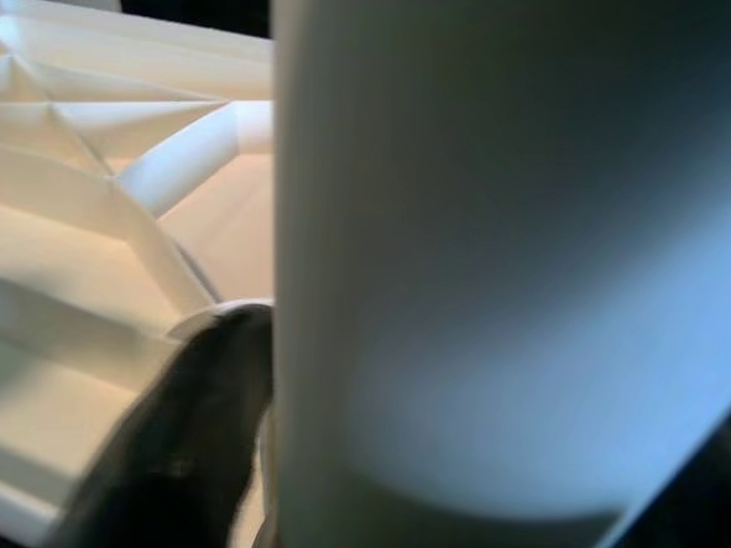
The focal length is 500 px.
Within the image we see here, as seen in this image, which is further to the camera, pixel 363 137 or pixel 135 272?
pixel 135 272

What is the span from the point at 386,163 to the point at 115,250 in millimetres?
192

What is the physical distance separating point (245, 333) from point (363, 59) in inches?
1.83

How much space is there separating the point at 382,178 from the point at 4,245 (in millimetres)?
211

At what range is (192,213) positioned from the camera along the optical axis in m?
0.231

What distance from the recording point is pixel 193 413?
0.064 m

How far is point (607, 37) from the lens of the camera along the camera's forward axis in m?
0.039

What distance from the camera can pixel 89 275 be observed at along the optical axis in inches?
7.47

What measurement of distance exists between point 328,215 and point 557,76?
0.080ft

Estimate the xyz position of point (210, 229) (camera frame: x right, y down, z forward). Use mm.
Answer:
(-69, -20, 222)

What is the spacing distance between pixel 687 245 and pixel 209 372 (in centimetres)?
5.8

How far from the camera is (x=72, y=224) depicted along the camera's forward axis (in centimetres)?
22.0

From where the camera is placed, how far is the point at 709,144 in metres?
0.043

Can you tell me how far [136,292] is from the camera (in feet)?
0.603

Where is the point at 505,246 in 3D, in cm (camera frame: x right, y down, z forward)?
(1.3, -0.3, 4.8)

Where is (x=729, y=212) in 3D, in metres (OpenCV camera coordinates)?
(0.034, -0.006, 0.046)

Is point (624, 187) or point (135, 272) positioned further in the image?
point (135, 272)

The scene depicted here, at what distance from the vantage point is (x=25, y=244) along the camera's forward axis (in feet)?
0.658

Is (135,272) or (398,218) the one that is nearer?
(398,218)

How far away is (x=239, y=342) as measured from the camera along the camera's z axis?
7.4cm
